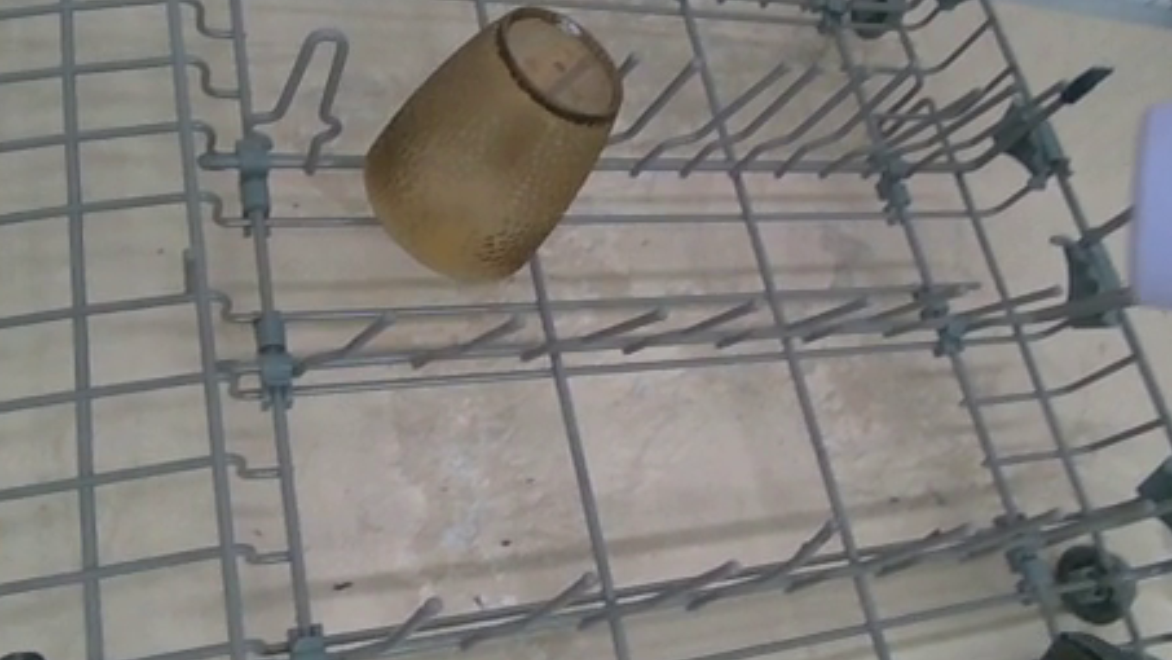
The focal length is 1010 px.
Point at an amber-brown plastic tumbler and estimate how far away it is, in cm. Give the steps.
Position in the image: (492, 146)
Edges: (411, 254), (580, 29)
Span in pixels = √((580 − 411)² + (254 − 29)²) = 281 px
Real span ≈ 9.8 cm
Depth = focal length × real span / span in pixels = 1010 × 9.8 / 281 = 35.2 cm
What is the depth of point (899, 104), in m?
0.554
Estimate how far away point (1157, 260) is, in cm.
28.6
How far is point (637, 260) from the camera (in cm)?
47.3
